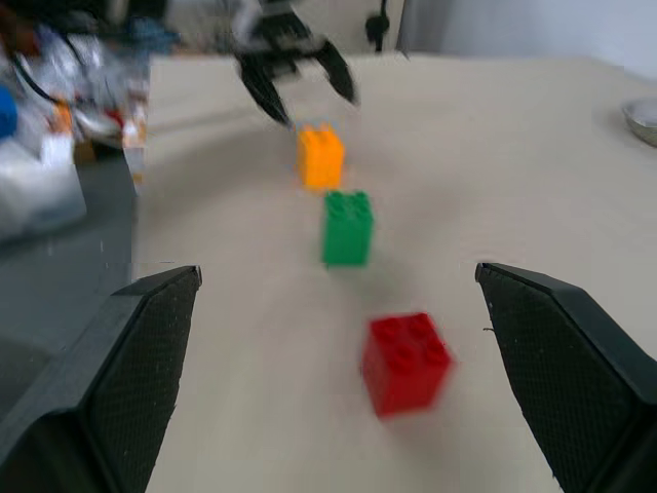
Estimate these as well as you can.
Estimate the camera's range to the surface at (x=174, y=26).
306 millimeters
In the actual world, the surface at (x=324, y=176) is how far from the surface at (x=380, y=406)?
204 millimeters
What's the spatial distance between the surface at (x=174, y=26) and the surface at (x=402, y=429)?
319 millimeters
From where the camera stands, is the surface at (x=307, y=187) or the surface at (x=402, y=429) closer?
the surface at (x=402, y=429)
